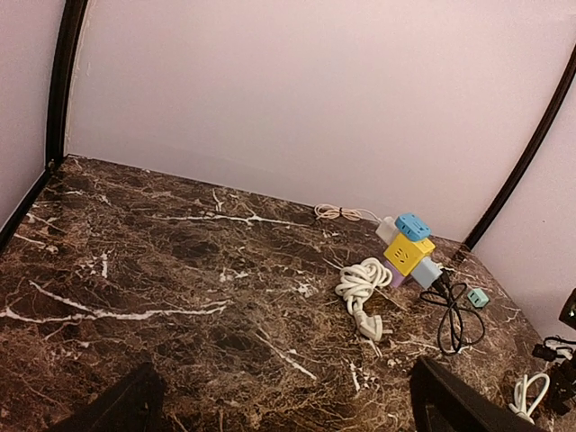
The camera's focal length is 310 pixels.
If you measured straight from pixel x=113, y=198 to pixel x=219, y=144 with a ruler, what would you get? [inches]
8.9 in.
Depth to pixel x=414, y=200, please. [inches]
30.3 in.
How far into the scene is pixel x=113, y=198, counting from the camera? [inches]
16.5 in.
What distance separates pixel x=150, y=35 from the camera? [inches]
16.5 in.
How far off is pixel x=219, y=144 from whoever took this picture? [inches]
22.2 in.
does the camera sit more than 8.7 in from pixel x=43, y=65
Yes.
Compute the depth of pixel x=500, y=89 in camera coordinates. [inches]
24.6 in.
What is the true 3D distance from pixel x=500, y=89 to pixel x=414, y=200? [inches]
15.7 in.
